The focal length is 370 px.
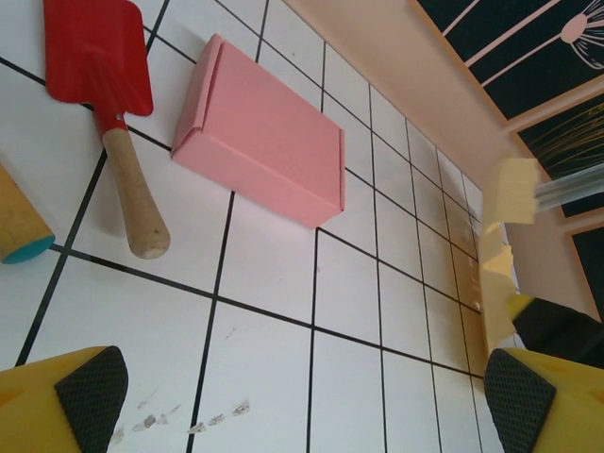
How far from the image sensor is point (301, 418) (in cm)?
28.7

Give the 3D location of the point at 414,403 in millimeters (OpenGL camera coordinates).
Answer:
(122, -186, -393)

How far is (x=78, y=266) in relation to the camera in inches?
8.40

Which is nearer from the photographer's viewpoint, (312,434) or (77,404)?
(77,404)

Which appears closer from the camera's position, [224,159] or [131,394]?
[131,394]

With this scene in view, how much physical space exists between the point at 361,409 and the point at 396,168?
0.339m

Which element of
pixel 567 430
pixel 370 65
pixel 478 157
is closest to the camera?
pixel 567 430

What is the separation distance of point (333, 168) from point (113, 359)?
28.9 cm

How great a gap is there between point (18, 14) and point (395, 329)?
1.369ft

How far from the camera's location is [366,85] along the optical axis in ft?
1.861

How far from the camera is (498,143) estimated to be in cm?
73.1

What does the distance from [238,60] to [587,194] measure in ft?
2.730

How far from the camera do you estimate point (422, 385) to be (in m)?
0.414

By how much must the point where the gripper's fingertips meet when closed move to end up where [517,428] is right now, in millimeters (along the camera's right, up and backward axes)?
(44, -8, 16)

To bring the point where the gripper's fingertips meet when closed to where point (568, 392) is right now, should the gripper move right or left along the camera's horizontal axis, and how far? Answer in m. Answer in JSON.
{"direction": "right", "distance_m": 0.047}

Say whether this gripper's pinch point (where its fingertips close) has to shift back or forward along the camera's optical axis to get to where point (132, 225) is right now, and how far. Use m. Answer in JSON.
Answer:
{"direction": "forward", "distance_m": 0.112}

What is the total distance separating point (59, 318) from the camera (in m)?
0.199

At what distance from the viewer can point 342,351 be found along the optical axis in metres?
0.342

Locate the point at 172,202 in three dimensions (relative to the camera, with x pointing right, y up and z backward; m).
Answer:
(-0.092, 0.019, -0.269)

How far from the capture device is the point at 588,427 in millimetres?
60

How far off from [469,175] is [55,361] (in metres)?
0.832

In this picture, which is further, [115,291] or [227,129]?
[227,129]

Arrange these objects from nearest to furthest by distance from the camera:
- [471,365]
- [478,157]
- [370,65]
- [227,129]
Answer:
[227,129], [471,365], [370,65], [478,157]

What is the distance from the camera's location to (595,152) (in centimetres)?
74.1

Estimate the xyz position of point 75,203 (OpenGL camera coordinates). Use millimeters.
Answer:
(-135, 15, -223)

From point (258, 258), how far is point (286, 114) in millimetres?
128

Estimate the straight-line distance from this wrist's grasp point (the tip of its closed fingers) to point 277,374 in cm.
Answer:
20.7
